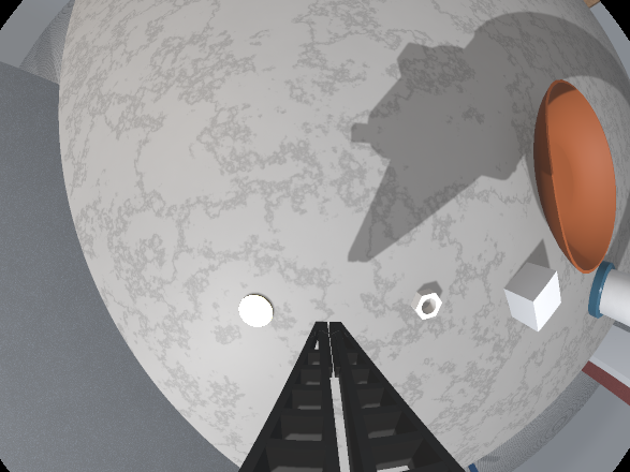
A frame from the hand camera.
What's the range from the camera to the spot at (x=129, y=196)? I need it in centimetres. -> 15.3
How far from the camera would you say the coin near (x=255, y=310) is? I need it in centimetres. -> 16.0
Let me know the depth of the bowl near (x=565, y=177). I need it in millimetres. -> 147
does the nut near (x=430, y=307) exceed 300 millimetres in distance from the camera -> No.
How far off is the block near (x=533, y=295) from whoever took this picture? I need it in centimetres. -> 12.6
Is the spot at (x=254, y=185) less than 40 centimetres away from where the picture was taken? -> Yes.
